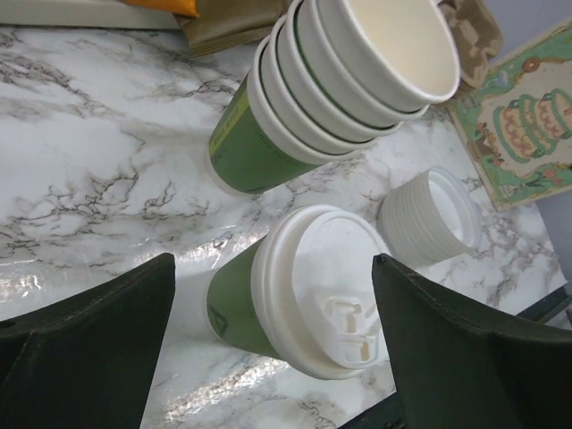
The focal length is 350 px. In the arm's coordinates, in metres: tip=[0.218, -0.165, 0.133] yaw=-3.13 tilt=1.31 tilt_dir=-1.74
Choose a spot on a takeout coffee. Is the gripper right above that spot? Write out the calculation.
Takeout coffee: pixel (299, 304)
Going straight down, the gripper lands at: (260, 268)
Gap right in the image ≈ 0.014 m
Gap up in the image ≈ -0.016 m
Image right, in the arm's axes = (cos(yaw), sin(yaw)) = (cos(-3.13), sin(-3.13)) = (-1.000, -0.012)
Image up, in the arm's axes = (-sin(yaw), cos(yaw)) = (0.012, -1.000)
Move = gap right × image right + gap up × image up = 0.014 × (-1.000, -0.012) + (-0.016) × (0.012, -1.000) = (-0.014, 0.016) m
Target = tip + move = (0.218, -0.165) + (-0.014, 0.016) = (0.204, -0.149) m
Distance to move = √((-0.014)² + 0.016²) = 0.021 m
Lined up (within 0.02 m)? 0.021 ≥ 0.02, so no
